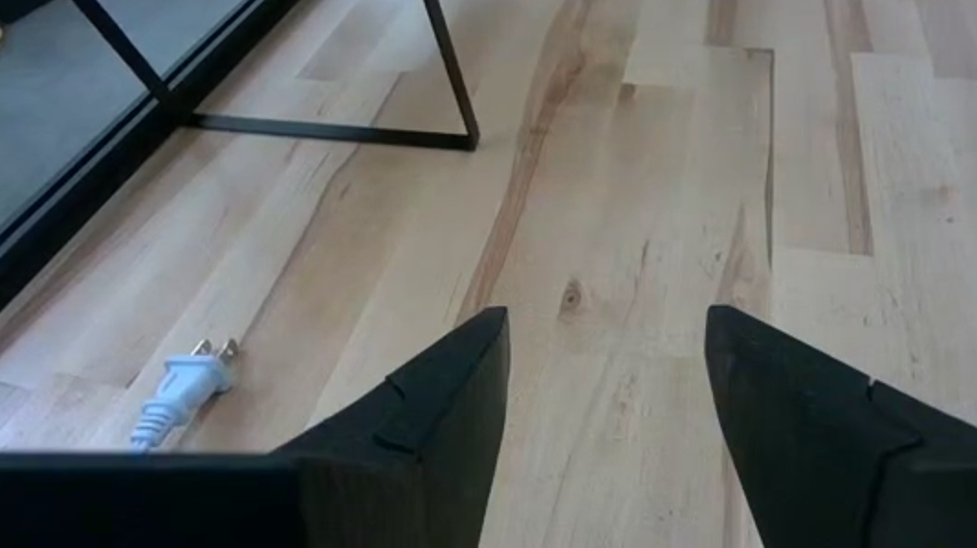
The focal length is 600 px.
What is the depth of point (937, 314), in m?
0.239
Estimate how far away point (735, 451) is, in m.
0.093
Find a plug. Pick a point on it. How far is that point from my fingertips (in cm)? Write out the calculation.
Where the fingertips would meet: pixel (612, 327), depth: about 11.0 cm
Plug: pixel (187, 383), depth: about 23.2 cm
Forward = object depth - fingertip depth = 23.2 - 11.0 = 12.2 cm
Right of the fingertips: about -15.5 cm
Down from the fingertips: about 4.4 cm
Distance = sqrt(forward^2 + right^2 + down^2) = sqrt(12.2^2 + (-15.5)^2 + 4.4^2) = 20.2 cm
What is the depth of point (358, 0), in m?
0.457
